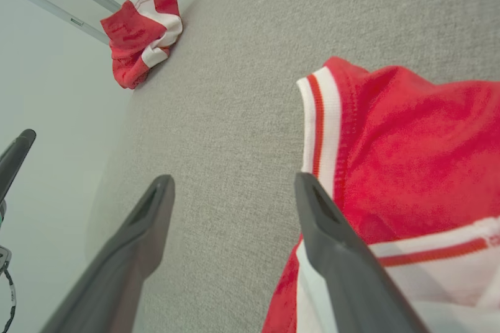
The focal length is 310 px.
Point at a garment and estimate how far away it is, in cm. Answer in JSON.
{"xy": [143, 28], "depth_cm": 39.5}
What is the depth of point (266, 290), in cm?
17.8
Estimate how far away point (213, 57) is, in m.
0.32
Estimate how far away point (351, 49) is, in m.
0.18
